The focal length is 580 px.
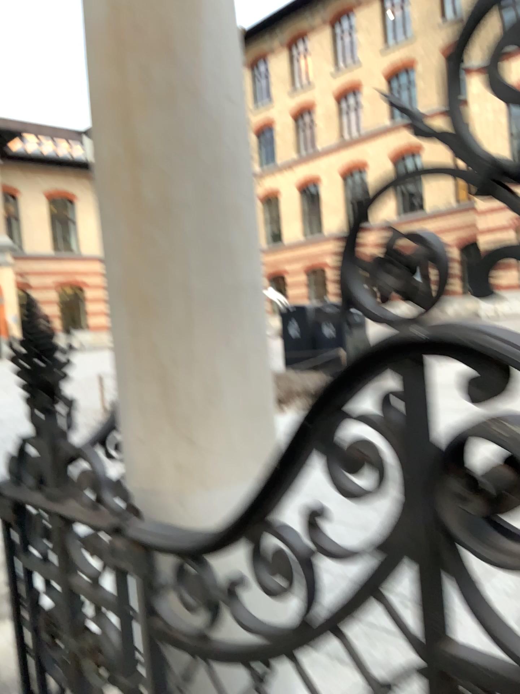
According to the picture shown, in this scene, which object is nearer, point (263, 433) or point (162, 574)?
point (162, 574)

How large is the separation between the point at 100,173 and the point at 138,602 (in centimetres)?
90

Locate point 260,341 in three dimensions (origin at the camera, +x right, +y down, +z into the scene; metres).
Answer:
(0.00, 0.00, 1.33)

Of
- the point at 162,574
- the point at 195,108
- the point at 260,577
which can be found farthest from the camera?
the point at 195,108

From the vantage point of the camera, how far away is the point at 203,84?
1.27 metres

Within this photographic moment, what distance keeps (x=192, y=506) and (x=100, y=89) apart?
942mm

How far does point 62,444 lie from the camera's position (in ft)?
3.86

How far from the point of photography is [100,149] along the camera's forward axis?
131 centimetres

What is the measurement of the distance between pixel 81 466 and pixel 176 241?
506 mm

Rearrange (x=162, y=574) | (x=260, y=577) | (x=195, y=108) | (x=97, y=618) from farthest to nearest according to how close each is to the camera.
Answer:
(x=195, y=108) → (x=97, y=618) → (x=162, y=574) → (x=260, y=577)

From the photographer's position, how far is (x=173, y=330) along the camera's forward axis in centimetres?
127

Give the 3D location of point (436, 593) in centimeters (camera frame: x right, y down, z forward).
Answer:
(18, 26, 60)

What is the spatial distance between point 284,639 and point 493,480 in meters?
0.40

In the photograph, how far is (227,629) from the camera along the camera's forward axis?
0.87m

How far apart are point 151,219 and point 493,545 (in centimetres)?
97

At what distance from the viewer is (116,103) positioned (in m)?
1.27

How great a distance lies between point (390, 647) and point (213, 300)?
1.88 metres

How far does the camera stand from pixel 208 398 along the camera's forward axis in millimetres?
1281

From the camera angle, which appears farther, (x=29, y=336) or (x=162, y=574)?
(x=29, y=336)

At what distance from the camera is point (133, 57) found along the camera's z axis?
4.14ft

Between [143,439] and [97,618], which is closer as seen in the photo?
[97,618]

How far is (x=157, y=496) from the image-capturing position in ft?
4.32

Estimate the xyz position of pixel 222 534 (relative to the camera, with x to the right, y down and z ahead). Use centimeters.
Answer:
(-5, 28, 85)
